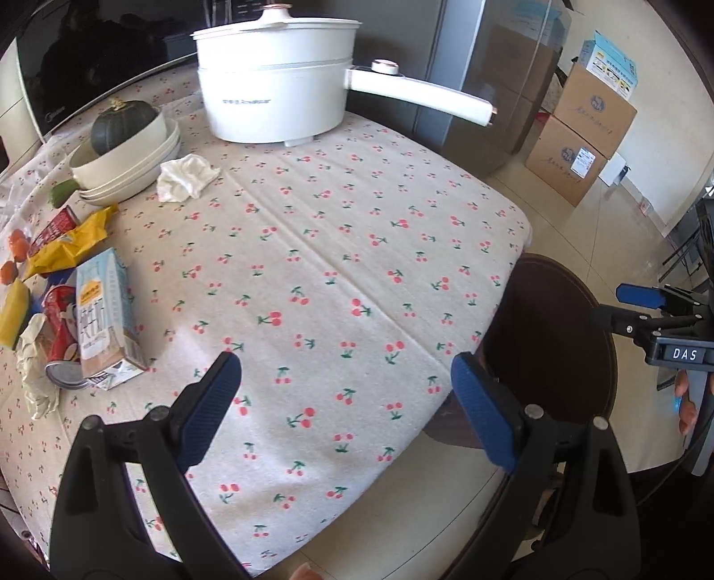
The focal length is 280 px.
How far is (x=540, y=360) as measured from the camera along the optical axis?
37.6 centimetres

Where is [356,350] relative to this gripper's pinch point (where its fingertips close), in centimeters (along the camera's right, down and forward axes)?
(0.8, 1.3, 5.3)

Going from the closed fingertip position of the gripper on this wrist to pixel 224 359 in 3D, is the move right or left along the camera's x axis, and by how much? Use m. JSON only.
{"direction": "left", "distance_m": 0.047}

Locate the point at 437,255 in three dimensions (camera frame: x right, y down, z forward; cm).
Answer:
(8.4, -2.4, 24.1)

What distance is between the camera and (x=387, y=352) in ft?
0.608

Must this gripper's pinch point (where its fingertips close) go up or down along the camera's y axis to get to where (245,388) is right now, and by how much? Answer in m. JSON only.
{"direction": "down", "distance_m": 0.037}

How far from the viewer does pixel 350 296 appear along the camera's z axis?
0.209 meters

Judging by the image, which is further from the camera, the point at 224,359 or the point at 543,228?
the point at 543,228

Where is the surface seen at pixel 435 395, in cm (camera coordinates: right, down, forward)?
(6.3, 7.9, 17.0)

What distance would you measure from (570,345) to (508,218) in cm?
23.2

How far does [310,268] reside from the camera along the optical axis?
0.728 ft

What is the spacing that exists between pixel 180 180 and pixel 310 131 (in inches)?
7.01

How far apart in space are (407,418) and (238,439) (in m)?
0.111

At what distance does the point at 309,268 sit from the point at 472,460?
48.6 cm

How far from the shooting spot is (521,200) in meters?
0.823

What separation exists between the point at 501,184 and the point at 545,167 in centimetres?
35.7

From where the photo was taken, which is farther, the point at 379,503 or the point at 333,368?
the point at 379,503

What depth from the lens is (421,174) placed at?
1.038ft

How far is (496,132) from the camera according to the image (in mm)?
585

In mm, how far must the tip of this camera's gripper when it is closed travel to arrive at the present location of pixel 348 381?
52

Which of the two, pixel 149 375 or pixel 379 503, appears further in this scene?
pixel 379 503

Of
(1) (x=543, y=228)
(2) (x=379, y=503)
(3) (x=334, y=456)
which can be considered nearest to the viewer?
(3) (x=334, y=456)

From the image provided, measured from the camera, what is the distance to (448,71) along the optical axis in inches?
13.19

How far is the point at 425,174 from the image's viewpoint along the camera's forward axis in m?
0.318

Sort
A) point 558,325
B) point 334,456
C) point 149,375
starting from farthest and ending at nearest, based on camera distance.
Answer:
point 558,325 > point 149,375 > point 334,456

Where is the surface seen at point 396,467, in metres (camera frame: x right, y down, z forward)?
(0.091, 0.328, 0.395)

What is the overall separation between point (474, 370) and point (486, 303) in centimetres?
14.6
